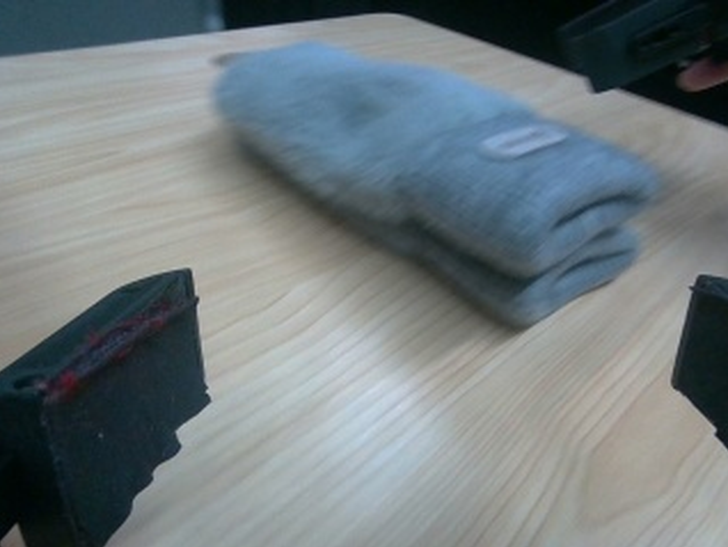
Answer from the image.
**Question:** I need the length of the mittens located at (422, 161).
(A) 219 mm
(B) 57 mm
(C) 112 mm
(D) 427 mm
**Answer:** A

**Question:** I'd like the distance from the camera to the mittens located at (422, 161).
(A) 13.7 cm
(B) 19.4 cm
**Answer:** B

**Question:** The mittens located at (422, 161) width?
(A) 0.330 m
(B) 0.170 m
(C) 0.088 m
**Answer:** C

